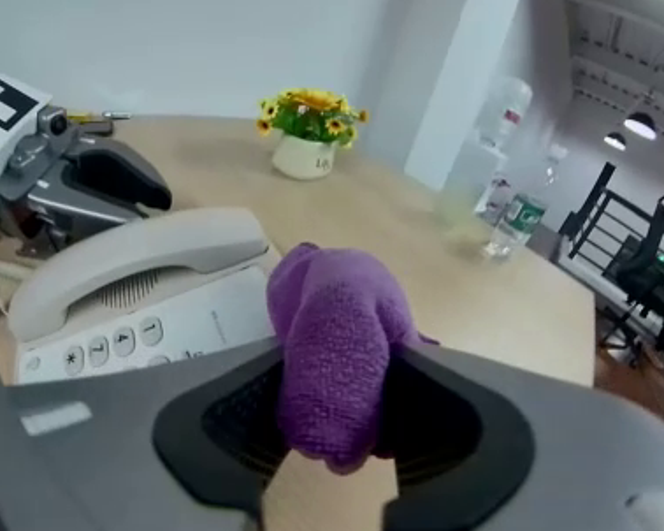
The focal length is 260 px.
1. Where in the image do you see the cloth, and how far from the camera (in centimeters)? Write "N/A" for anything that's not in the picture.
column 331, row 341, 8 cm
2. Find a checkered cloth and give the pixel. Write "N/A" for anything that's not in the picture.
N/A
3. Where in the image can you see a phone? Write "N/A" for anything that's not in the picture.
column 120, row 298
